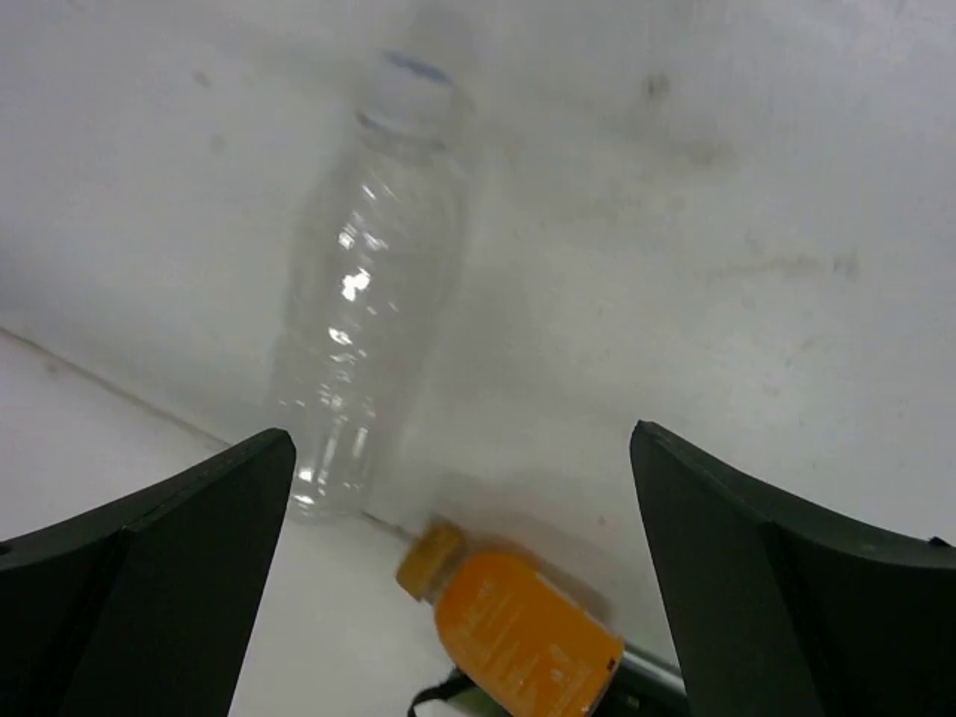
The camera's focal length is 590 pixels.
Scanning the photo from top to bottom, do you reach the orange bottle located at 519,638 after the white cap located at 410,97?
Yes.
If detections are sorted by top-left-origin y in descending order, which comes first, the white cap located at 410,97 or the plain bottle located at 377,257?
The plain bottle.
